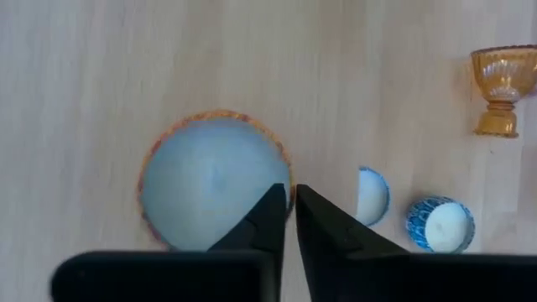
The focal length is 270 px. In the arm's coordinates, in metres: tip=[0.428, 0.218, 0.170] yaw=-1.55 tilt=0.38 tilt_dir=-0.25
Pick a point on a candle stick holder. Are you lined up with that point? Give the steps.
Candle stick holder: pixel (504, 64)
Spot straight below the gripper: (281, 186)
Offset right in the picture: about 0.243 m
Offset up in the picture: about 0.106 m
Picture right, in the arm's axes = (cos(yaw), sin(yaw)) = (cos(-1.55), sin(-1.55)) = (0.021, -1.000)
Picture up, in the arm's axes = (-sin(yaw), cos(yaw)) = (1.000, 0.021)
Move = offset right * picture right + offset up * picture up = 0.243 * (0.021, -1.000) + 0.106 * (1.000, 0.021) = (0.111, -0.241) m
Target = tip + move = (0.428, 0.218) + (0.111, -0.241) = (0.539, -0.023) m
Distance to move = sqrt(0.111^2 + (-0.241)^2) = 0.265 m
Lined up (within 0.02 m)? 0.265 >= 0.02, so no
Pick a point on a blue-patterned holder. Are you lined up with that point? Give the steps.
Blue-patterned holder: pixel (422, 209)
Spot straight below the gripper: (281, 186)
Offset right in the picture: about 0.171 m
Offset up in the picture: about -0.043 m
Picture right, in the arm's axes = (cos(yaw), sin(yaw)) = (cos(-1.55), sin(-1.55)) = (0.021, -1.000)
Picture up, in the arm's axes = (-sin(yaw), cos(yaw)) = (1.000, 0.021)
Move = offset right * picture right + offset up * picture up = 0.171 * (0.021, -1.000) + (-0.043) * (1.000, 0.021) = (-0.039, -0.172) m
Target = tip + move = (0.428, 0.218) + (-0.039, -0.172) = (0.389, 0.046) m
Distance to move = sqrt((-0.039)^2 + (-0.172)^2) = 0.176 m
Lined up (within 0.02 m)? 0.176 >= 0.02, so no
